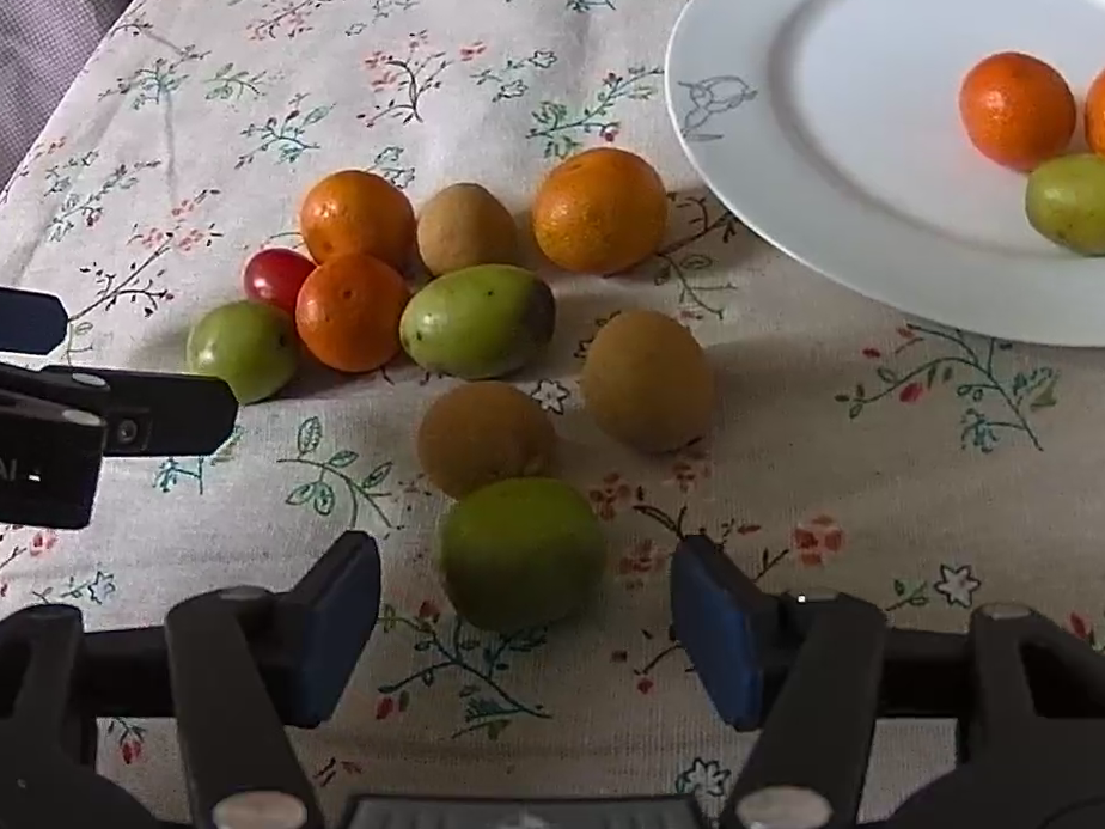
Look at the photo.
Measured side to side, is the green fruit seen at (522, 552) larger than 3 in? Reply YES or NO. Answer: NO
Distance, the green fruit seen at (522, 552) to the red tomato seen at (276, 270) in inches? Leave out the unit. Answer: 5.2
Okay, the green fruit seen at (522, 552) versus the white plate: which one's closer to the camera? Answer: green fruit
